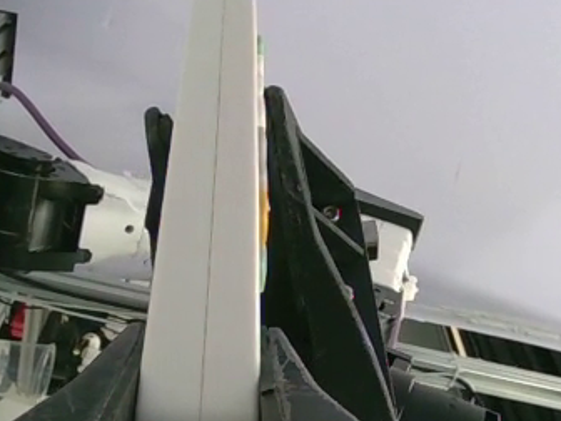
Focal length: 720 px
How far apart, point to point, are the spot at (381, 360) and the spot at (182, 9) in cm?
around 60.2 cm
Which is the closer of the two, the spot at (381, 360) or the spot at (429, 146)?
the spot at (381, 360)
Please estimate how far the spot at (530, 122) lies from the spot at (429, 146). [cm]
around 11.7 cm
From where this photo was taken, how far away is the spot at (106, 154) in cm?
around 85.0 cm
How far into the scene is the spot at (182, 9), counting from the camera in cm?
around 76.5 cm
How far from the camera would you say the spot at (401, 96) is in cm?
around 83.7 cm
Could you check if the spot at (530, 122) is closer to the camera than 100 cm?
yes
